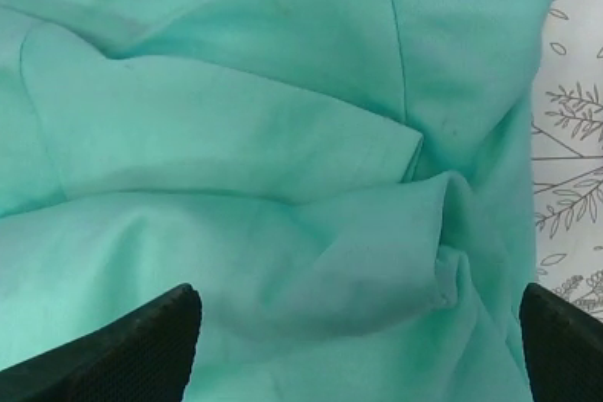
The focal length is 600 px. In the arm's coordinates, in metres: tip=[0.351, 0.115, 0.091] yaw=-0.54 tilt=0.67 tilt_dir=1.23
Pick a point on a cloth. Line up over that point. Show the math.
Cloth: at (348, 38)
Going straight down, the gripper lands at: (372, 269)
Error right in the picture: about -0.014 m
Error up in the picture: about 0.066 m
Picture right, in the arm's axes = (cos(yaw), sin(yaw)) = (cos(-0.54), sin(-0.54)) = (0.858, -0.514)
Picture up, in the arm's axes = (-sin(yaw), cos(yaw)) = (0.514, 0.858)
Move = error right * picture right + error up * picture up = -0.014 * (0.858, -0.514) + 0.066 * (0.514, 0.858) = (0.022, 0.064) m
Target = tip + move = (0.351, 0.115) + (0.022, 0.064) = (0.373, 0.179) m
Length of the move = sqrt(0.022^2 + 0.064^2) = 0.068 m
Lined up to begin with (within 0.02 m)? 0.068 >= 0.02, so no
